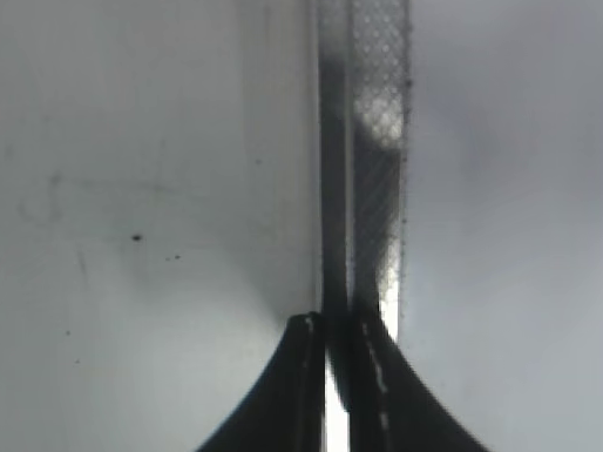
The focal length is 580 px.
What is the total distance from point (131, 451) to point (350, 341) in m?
0.055

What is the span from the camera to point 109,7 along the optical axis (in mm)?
95

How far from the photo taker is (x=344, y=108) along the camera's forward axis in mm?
101

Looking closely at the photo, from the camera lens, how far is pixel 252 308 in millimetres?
115

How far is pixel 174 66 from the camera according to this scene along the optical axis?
3.87 inches

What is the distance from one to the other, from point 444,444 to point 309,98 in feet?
0.193

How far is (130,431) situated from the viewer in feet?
0.412

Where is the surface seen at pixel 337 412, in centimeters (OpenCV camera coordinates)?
(0.8, 3.9, 12.2)

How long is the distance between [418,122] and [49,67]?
0.064 metres

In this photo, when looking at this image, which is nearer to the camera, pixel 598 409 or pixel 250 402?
pixel 250 402

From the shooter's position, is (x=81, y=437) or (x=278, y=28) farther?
(x=81, y=437)

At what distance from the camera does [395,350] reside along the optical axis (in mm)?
100

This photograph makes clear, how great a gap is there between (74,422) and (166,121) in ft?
0.221

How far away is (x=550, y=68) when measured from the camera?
100 millimetres

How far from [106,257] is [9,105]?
31mm

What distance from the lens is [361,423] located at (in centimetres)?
8.9

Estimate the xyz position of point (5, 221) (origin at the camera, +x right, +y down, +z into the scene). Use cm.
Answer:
(-5.3, -0.1, 10.6)

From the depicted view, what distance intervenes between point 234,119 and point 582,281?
0.250ft

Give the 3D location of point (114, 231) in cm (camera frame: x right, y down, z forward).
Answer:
(-3.5, 0.1, 10.8)

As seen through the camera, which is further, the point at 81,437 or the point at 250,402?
the point at 81,437

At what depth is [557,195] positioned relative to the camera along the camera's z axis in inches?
4.29
